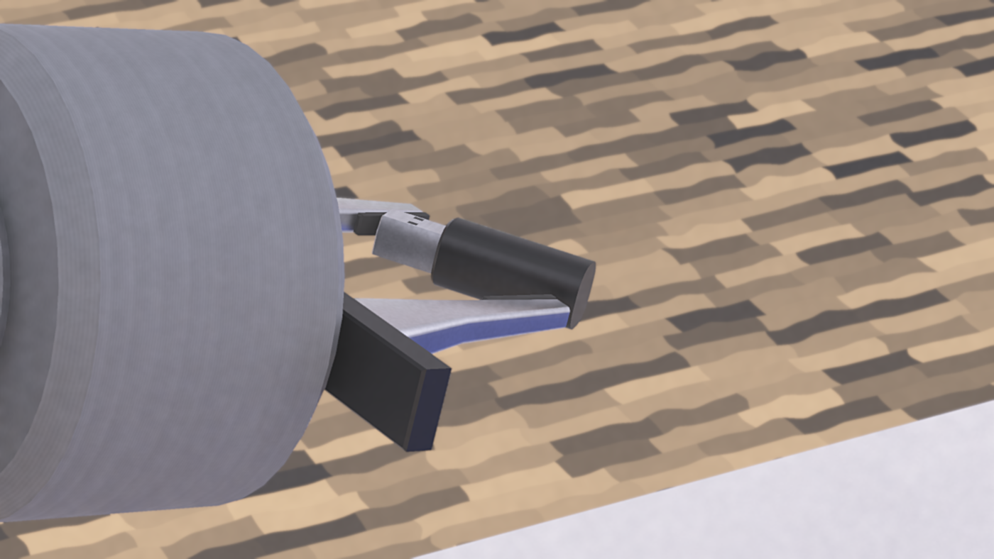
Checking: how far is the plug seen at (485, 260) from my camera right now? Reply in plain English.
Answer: Close to 55 centimetres.
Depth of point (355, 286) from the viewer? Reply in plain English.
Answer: It's about 275 centimetres away.
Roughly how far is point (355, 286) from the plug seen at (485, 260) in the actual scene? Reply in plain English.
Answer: About 221 centimetres, straight-line.
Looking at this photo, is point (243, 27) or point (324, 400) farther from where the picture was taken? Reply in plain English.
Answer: Point (243, 27), by depth.
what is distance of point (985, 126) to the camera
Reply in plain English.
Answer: The camera is 303 centimetres from point (985, 126).
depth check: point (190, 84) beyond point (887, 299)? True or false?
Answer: False
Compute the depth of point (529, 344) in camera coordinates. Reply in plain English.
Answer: 267 centimetres or so.
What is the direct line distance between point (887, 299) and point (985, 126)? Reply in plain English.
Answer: Straight line: 36 centimetres.
